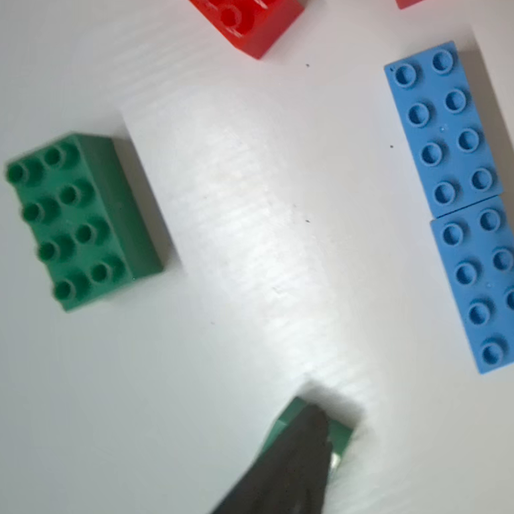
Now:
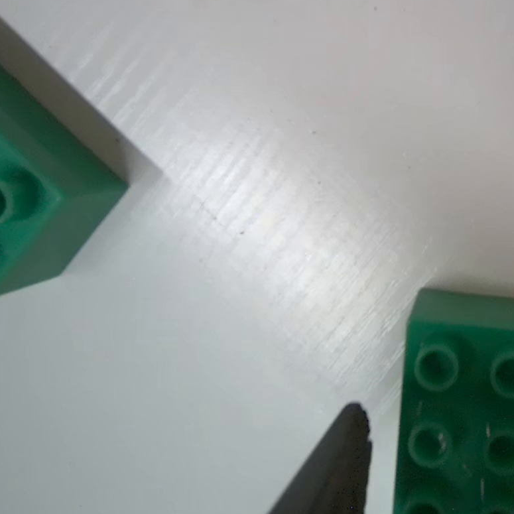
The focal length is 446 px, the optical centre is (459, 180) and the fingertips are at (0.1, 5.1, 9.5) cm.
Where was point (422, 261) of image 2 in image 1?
[323, 364]
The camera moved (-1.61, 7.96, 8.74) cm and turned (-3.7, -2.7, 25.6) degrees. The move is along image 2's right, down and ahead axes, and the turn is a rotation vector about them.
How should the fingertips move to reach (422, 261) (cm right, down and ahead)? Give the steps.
Same point in image 1: (323, 364)
Lens distortion: small, but non-square pixels can throw off triangulation
Depth ≈ 12.0 cm
Right of the camera ≈ -1.0 cm
Down from the camera ≈ 2.0 cm
Offset = (right, down, depth) − fingertips = (-1.0, 2.0, 12.0) − (0.1, 5.1, 9.5) = (-1.1, -3.1, 2.5) cm
Between the fingers? no
